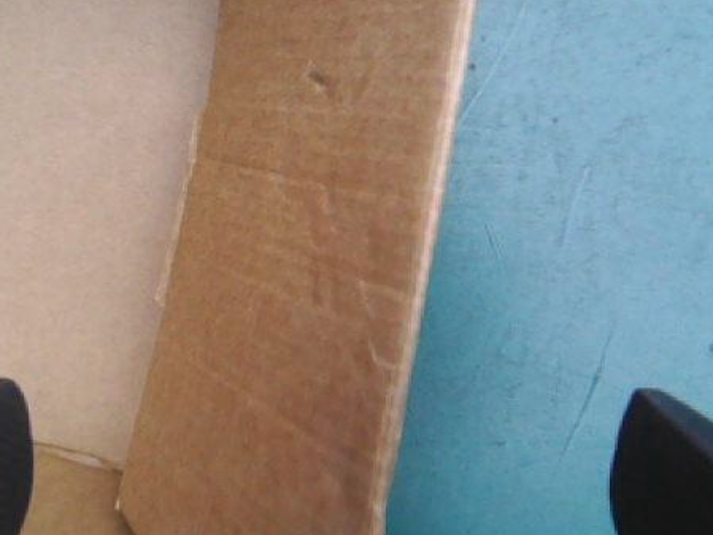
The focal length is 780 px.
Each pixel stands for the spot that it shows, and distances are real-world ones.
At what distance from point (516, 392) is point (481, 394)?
0.036 feet

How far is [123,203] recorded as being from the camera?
9.97 inches

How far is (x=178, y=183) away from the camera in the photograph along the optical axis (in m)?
0.253

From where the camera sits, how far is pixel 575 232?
0.254m

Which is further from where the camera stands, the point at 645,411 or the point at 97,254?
the point at 97,254

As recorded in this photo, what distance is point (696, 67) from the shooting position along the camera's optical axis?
250 millimetres

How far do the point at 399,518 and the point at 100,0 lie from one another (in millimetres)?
195

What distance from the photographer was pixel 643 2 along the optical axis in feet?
0.817

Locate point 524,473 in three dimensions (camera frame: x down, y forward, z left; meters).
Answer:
(0.066, 0.259, -0.054)

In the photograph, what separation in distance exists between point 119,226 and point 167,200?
0.059 feet

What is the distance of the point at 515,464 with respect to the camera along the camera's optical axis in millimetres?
259

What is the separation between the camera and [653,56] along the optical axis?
25.0 cm

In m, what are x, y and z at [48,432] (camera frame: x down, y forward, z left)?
(0.054, 0.258, 0.102)

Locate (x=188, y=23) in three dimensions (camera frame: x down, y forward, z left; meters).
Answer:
(-0.079, 0.249, 0.055)

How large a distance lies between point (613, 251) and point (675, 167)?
32 mm

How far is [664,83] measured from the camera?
25.1 centimetres

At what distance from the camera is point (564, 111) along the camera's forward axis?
0.825 ft

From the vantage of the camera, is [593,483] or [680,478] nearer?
[680,478]

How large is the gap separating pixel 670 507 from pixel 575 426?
0.500ft

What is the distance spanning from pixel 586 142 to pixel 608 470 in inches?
4.12

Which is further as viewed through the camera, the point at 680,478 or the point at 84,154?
the point at 84,154
